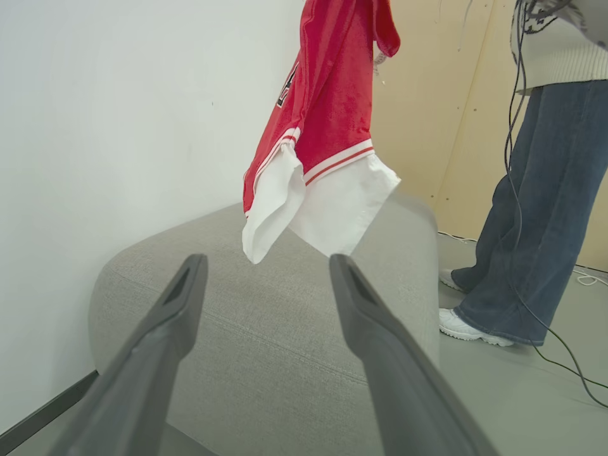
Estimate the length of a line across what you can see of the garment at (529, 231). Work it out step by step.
Physical span: about 63.8 cm
Edge pixels: (487, 333), (593, 81)
Span in the image = sqrt((593 - 487)^2 + (333 - 81)^2) = 273 px
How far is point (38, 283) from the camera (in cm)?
48.2
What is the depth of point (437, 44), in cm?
131.6
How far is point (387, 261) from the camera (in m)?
0.55
